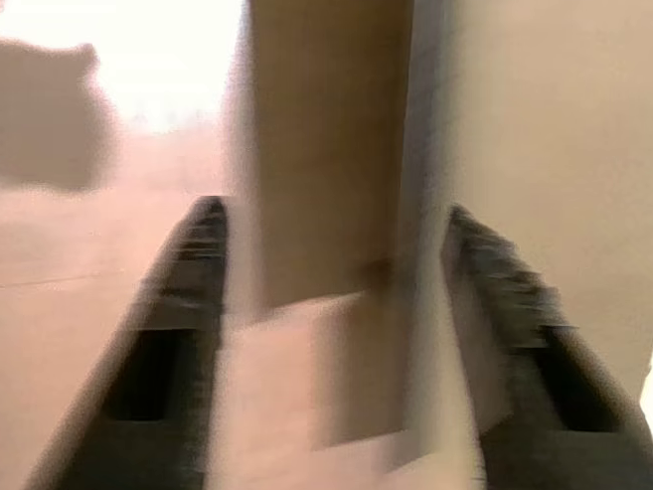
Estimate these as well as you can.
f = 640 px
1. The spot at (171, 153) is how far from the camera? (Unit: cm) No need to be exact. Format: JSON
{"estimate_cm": 55}
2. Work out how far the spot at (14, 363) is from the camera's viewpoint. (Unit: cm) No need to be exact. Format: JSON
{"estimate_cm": 57}
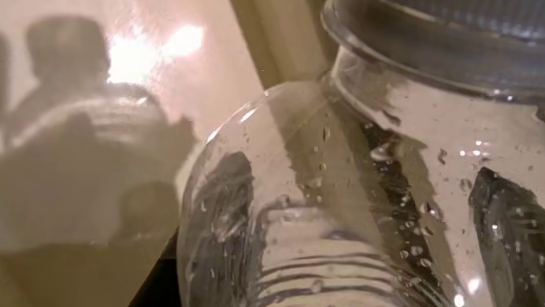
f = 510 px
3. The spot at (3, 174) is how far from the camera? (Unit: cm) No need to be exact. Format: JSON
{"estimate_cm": 25}
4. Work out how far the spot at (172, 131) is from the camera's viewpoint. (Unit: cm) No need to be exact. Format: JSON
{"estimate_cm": 27}
